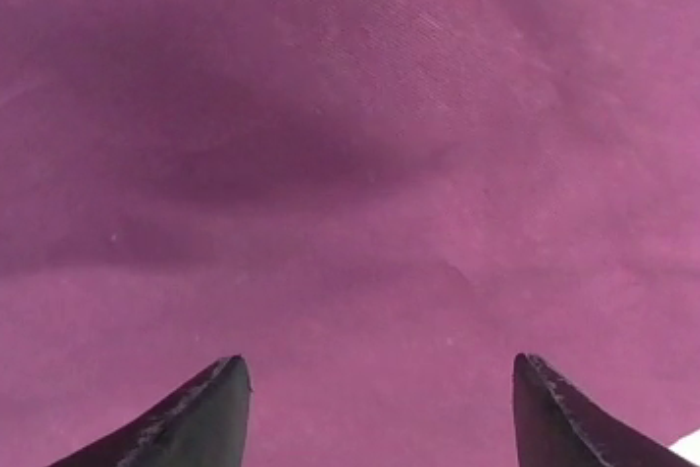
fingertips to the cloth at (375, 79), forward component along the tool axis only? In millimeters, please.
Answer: 47 mm along the approach axis.
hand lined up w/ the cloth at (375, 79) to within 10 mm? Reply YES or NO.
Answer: NO
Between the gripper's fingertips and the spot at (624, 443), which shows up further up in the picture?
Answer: In the picture, the gripper's fingertips appear further up.
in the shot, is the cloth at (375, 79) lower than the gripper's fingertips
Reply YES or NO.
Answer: NO.
